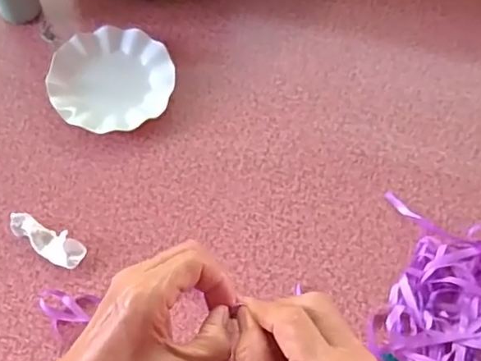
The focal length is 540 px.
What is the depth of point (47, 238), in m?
0.70
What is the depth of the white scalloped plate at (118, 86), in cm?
80.0
